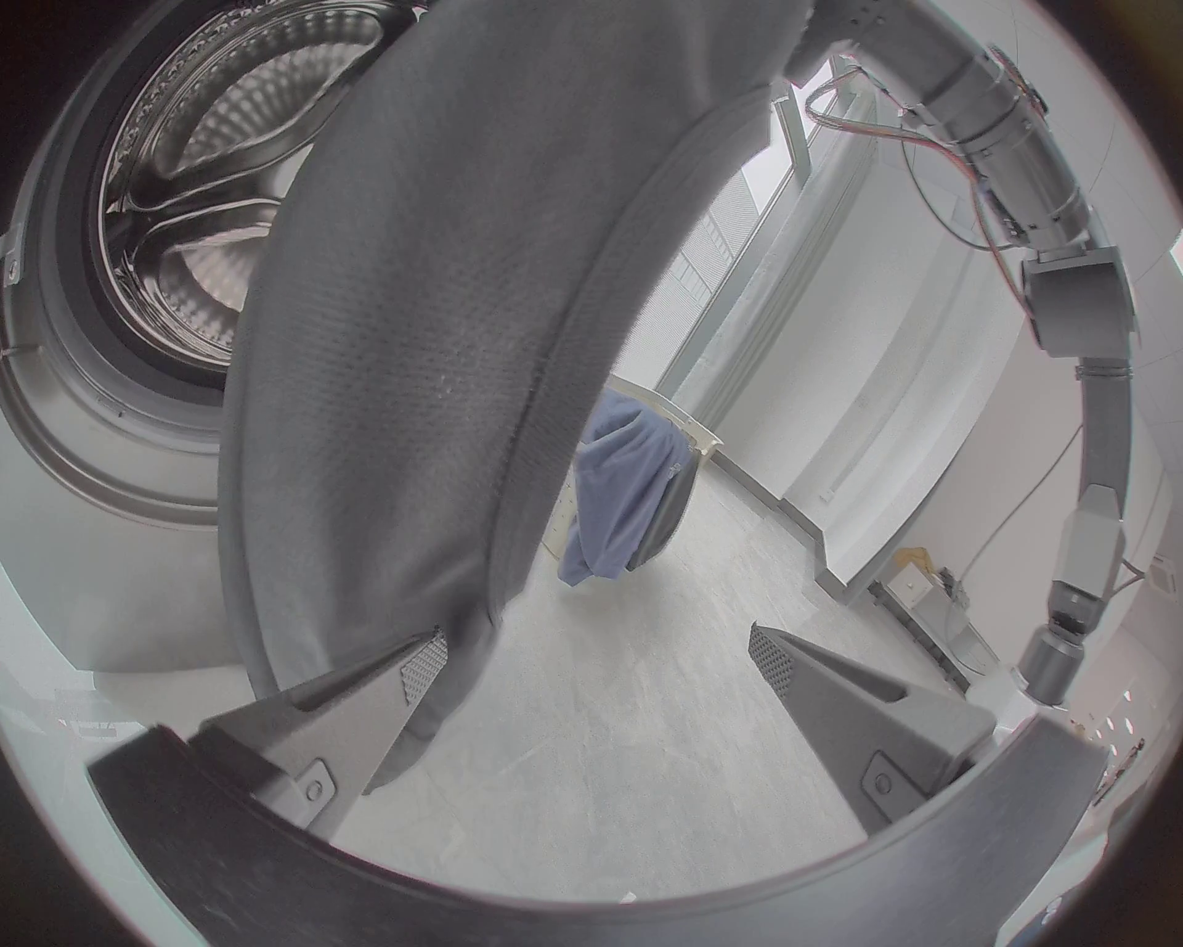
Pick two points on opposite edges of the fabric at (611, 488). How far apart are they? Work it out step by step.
True span ≈ 32.6 cm
Edge pixels: (559, 576), (657, 413)
Span in pixels = √((657 − 559)² + (576 − 413)²) = 190 px
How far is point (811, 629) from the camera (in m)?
0.949
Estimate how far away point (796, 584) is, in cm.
121.4
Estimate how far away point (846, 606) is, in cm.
132.1
